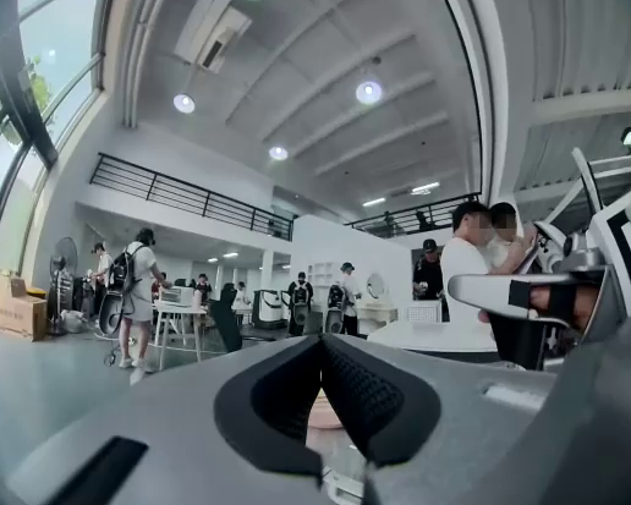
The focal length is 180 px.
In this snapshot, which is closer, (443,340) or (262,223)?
(443,340)

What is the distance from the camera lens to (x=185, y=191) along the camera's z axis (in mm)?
3895

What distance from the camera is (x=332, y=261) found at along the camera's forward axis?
4848 mm

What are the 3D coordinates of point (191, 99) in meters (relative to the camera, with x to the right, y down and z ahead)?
(-2.797, -3.343, 2.884)

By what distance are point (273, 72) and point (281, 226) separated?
438.5 cm

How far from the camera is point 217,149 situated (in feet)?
14.38

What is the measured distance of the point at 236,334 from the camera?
135.2 cm

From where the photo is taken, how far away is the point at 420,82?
2.85 metres

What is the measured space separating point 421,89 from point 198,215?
6.23 meters

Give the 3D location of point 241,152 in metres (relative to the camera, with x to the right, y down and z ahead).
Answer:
(-2.232, -2.973, 4.865)

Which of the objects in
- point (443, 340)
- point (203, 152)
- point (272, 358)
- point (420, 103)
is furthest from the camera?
point (203, 152)

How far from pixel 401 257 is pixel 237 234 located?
4.22m

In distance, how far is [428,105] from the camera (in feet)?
10.94

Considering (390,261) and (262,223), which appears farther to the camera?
(262,223)

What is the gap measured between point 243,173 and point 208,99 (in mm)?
2275

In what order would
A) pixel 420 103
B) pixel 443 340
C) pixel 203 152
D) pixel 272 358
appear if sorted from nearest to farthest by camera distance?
pixel 272 358
pixel 443 340
pixel 420 103
pixel 203 152

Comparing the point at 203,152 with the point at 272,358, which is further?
the point at 203,152

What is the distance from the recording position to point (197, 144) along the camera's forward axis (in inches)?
160.02

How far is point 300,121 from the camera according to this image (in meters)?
4.39

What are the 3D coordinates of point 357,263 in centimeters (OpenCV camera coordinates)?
(100.5, 26.9, 433.4)

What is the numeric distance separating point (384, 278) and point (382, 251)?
2.079 ft

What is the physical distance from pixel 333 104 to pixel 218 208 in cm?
403.1

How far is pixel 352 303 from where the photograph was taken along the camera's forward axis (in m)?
3.14
